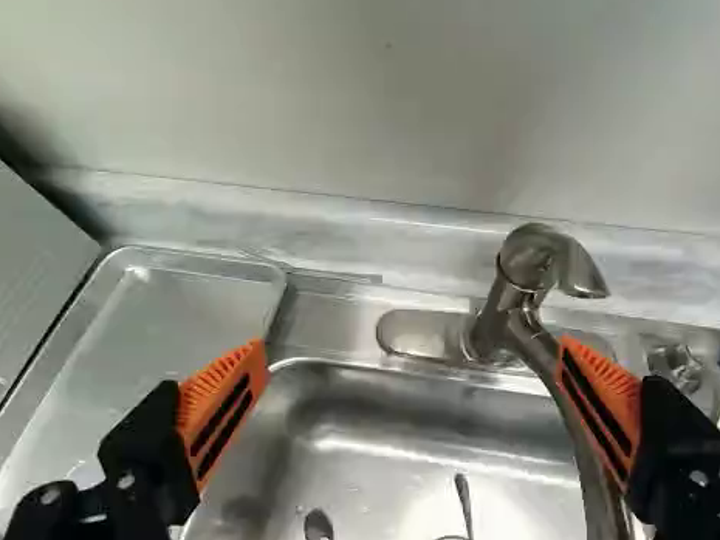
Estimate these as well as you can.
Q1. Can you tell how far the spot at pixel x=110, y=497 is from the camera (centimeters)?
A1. about 11.1 cm

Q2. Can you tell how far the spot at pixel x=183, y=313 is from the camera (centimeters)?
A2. about 47.0 cm

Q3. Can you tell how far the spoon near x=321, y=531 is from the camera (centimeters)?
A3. about 51.1 cm

